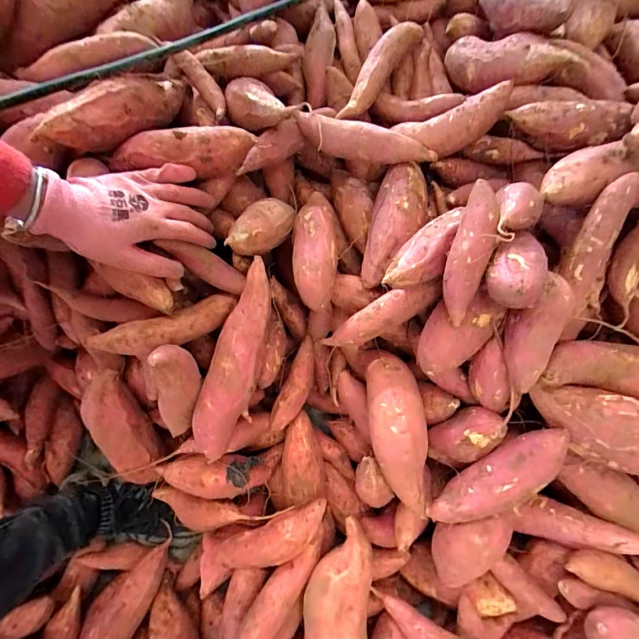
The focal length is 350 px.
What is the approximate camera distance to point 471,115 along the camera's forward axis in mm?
401

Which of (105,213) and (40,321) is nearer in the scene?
(105,213)

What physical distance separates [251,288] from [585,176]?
1.181 feet

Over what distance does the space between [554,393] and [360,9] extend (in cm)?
55.1

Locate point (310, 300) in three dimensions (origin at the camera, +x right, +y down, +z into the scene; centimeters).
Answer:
(-1.0, -2.1, 39.9)

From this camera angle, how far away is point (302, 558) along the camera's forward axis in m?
0.433

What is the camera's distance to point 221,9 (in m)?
0.595

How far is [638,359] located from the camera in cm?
36.0

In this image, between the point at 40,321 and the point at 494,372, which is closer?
the point at 494,372

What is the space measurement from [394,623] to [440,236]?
45.2cm

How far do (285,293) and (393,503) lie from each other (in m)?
0.323

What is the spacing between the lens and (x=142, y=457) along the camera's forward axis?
0.458 m

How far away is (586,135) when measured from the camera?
377mm

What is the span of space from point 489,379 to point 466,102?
31.3 cm

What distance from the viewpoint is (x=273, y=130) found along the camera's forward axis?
1.479ft

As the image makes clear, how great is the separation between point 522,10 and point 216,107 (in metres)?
0.372

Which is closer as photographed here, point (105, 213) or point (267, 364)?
point (105, 213)

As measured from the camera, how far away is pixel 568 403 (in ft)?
1.157

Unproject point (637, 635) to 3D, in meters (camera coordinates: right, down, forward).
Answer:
(0.299, 0.298, 0.333)

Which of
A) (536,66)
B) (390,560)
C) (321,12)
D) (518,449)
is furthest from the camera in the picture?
(321,12)

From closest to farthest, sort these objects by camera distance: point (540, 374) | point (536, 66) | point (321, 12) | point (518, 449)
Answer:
point (540, 374) → point (518, 449) → point (536, 66) → point (321, 12)

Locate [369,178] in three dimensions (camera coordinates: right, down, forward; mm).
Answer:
(67, -190, 477)

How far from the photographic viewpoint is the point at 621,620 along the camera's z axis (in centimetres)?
33.5
